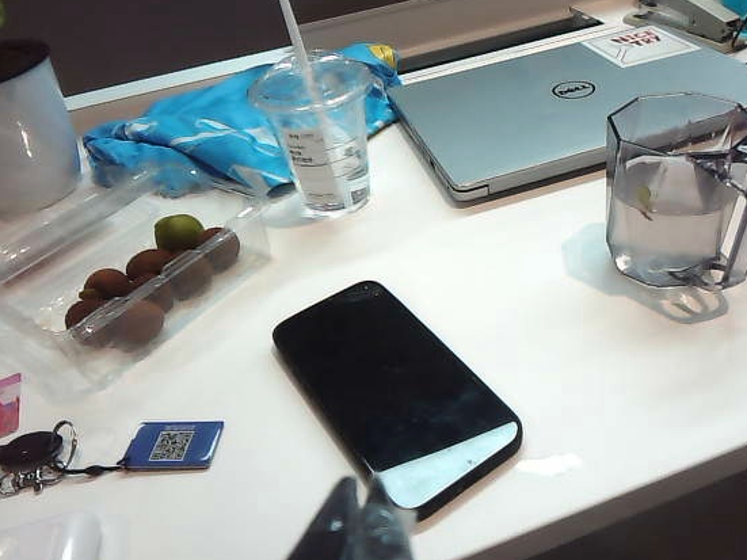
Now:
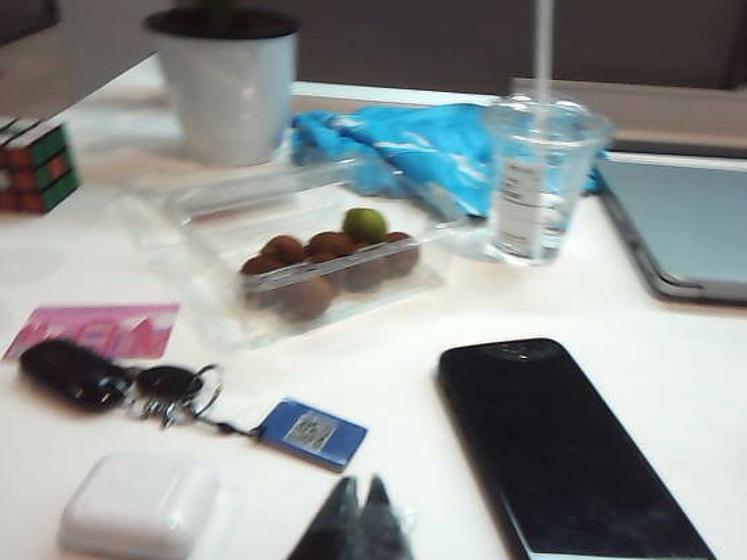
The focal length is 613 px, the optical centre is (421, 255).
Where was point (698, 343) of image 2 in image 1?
[494, 236]
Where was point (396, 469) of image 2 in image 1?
[256, 447]
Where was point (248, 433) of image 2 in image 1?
[116, 466]
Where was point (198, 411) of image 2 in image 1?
[64, 465]
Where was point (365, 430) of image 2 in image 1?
[221, 423]
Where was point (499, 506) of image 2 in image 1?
[344, 441]
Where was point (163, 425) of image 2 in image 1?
[36, 489]
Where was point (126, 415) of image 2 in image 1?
[0, 493]
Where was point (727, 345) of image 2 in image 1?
[517, 229]
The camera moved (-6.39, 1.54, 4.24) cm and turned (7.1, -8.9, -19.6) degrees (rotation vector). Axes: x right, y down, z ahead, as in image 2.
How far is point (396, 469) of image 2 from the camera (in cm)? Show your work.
Match in image 1: (256, 447)
Lens distortion: small
With the camera's turn undone = (256, 447) rotated by (-7.1, 8.9, 19.6) degrees = (281, 472)
Disparity in x = 281 - 396 = -115 px
Pixels from centre = 281 - 421 = -140 px
Depth = (focal length * move right - pixels from centre * move ahead) / disparity = (613 * (-6.39) - (-140) * 4.24) / (-115) = (-3917.07 - (-593.6)) / (-115) = -3323.47 / (-115) = 28.9 cm
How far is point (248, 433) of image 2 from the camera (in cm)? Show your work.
Match in image 1: (116, 466)
Lens distortion: small
With the camera's turn undone = (116, 466) rotated by (-7.1, 8.9, 19.6) degrees = (154, 437)
Disparity in x = 154 - 248 = -94 px
Pixels from centre = 154 - 421 = -267 px
Depth = (focal length * move right - pixels from centre * move ahead) / disparity = (613 * (-6.39) - (-267) * 4.24) / (-94) = (-3917.07 - (-1132.08)) / (-94) = -2784.99 / (-94) = 29.6 cm
